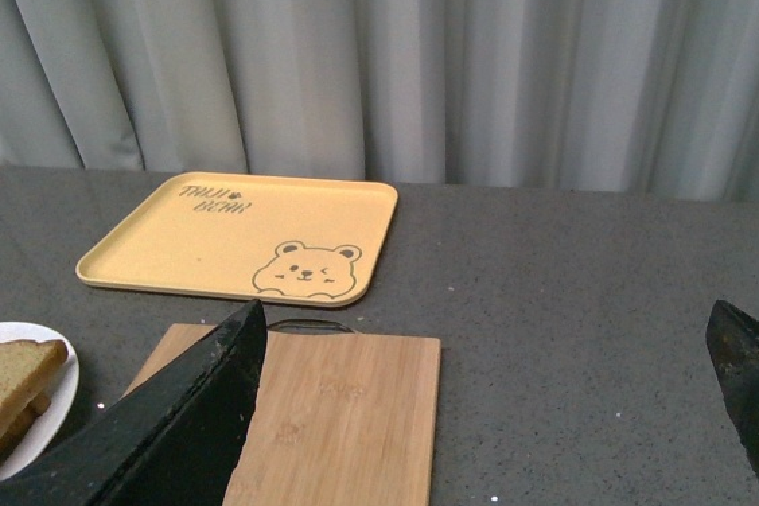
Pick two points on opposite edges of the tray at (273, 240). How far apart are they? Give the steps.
Real size ≈ 30.7 cm
Edges: (111, 230), (380, 246)
Apparent size = √((380 - 111)² + (246 - 230)²) = 269 px
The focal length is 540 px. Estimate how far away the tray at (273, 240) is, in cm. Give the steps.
Depth = focal length × real size / apparent size = 540 × 30.7 / 269 = 61.6 cm
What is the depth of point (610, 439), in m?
0.39
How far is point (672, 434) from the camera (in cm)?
39.4
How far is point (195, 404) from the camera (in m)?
0.07
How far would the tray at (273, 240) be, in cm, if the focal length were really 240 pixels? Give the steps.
Depth = focal length × real size / apparent size = 240 × 30.7 / 269 = 27.4 cm
